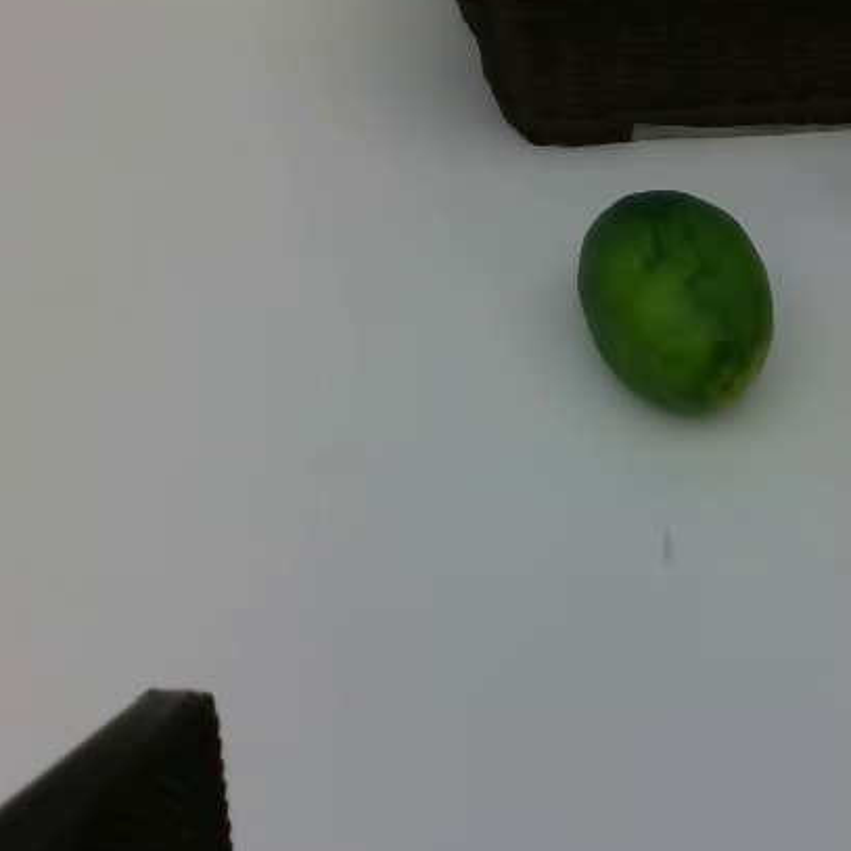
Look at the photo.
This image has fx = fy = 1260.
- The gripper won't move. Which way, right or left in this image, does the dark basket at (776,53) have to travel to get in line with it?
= left
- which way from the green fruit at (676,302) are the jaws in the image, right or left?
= left
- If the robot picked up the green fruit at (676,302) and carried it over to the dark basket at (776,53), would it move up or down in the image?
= up
